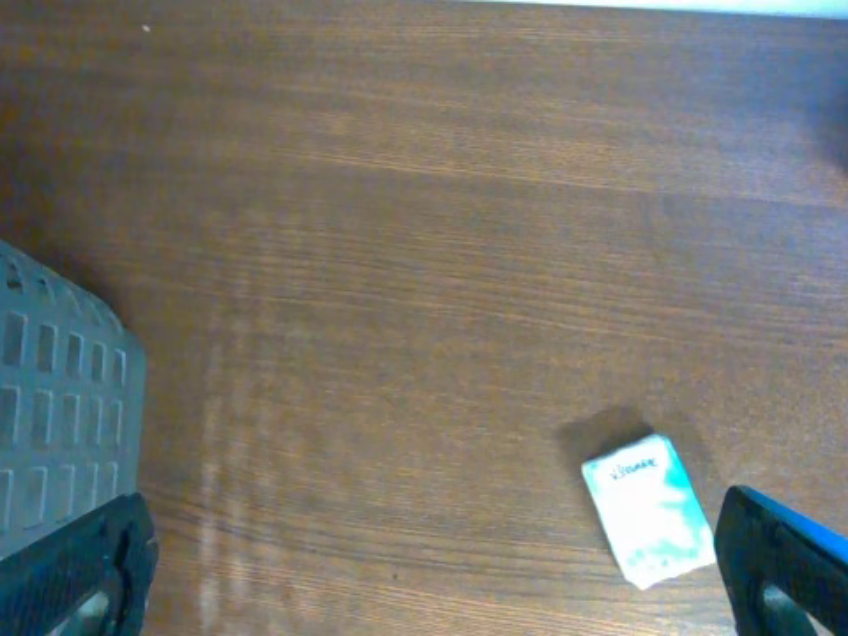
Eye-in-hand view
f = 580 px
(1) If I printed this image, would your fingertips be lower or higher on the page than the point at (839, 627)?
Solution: higher
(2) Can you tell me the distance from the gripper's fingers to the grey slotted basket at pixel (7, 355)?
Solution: approximately 25.6cm
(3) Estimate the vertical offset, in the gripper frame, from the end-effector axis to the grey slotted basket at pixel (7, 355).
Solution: down: 5.7cm
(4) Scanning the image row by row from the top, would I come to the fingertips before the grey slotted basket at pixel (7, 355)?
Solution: no
